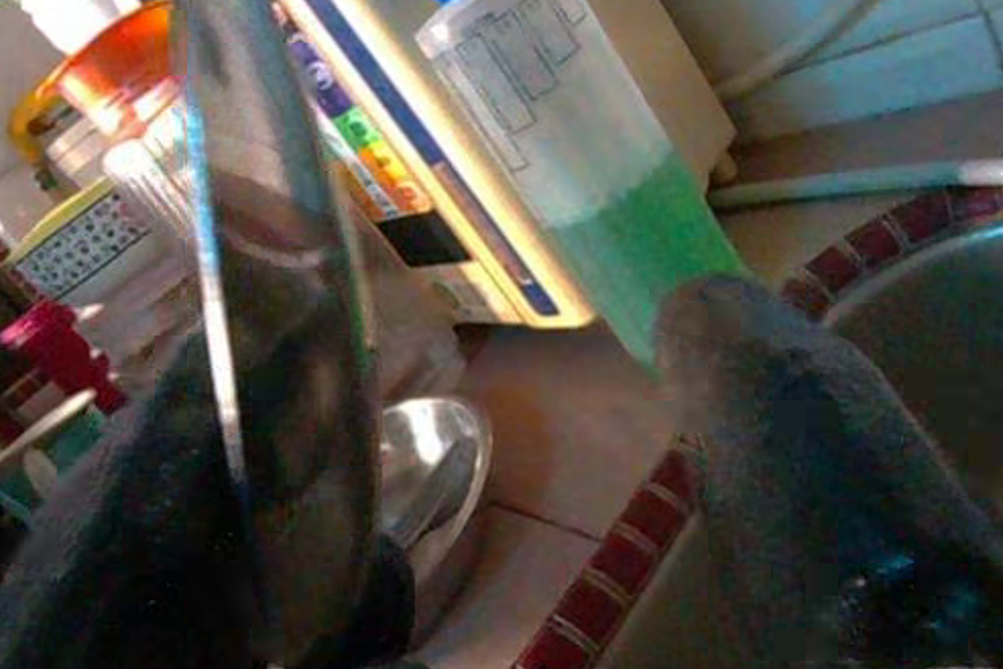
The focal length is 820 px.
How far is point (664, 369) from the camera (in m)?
0.095
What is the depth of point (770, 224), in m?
0.393
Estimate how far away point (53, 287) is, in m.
0.462
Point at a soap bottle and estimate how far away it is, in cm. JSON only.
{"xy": [517, 45], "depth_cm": 28.6}
